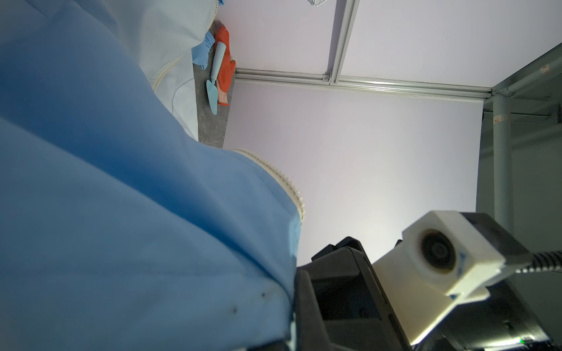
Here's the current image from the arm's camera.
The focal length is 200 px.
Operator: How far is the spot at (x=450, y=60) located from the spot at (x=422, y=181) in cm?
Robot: 36.8 cm
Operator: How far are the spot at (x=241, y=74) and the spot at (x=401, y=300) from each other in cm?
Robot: 85.3 cm
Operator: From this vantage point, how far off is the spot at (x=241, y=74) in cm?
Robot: 80.2 cm
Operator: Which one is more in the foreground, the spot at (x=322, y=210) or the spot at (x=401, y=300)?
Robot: the spot at (x=401, y=300)
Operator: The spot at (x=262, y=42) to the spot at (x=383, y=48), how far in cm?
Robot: 38.2 cm
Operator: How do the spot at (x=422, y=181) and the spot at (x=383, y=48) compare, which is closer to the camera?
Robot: the spot at (x=383, y=48)
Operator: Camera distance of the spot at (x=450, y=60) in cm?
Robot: 60.0 cm
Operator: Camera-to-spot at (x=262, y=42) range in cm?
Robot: 65.6 cm
